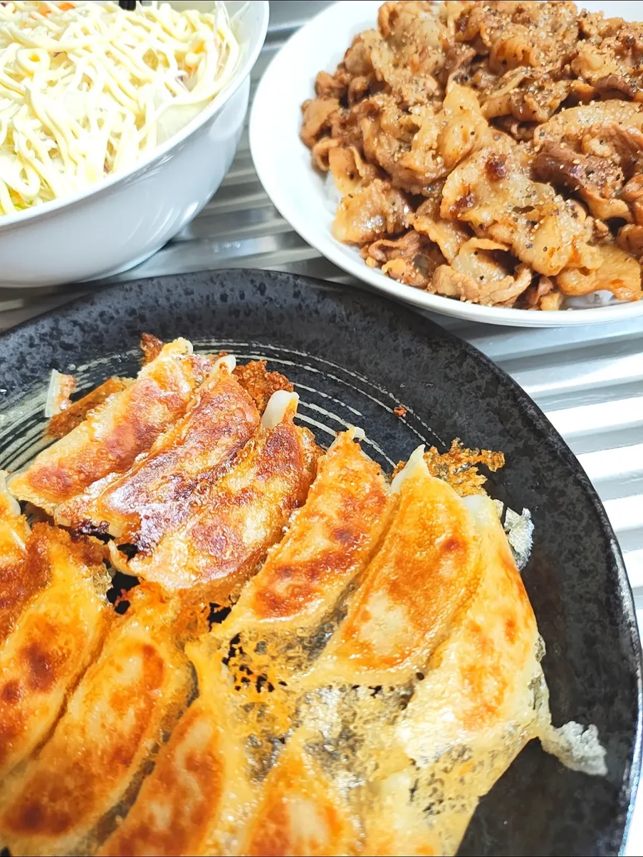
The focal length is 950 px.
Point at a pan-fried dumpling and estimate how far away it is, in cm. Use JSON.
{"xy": [408, 585], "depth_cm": 33.2}
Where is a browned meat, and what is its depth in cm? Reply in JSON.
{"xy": [516, 211], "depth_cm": 40.4}
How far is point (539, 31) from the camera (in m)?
0.445
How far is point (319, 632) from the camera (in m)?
0.335
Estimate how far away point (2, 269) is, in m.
0.409
